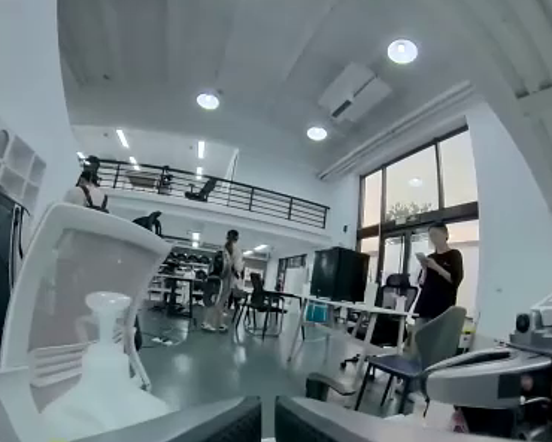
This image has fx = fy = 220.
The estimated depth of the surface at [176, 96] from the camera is 5.34 m.
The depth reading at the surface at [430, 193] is 4.51 m.
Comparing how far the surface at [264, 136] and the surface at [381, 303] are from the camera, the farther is the surface at [264, 136].
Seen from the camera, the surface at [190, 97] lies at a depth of 5.43 m.
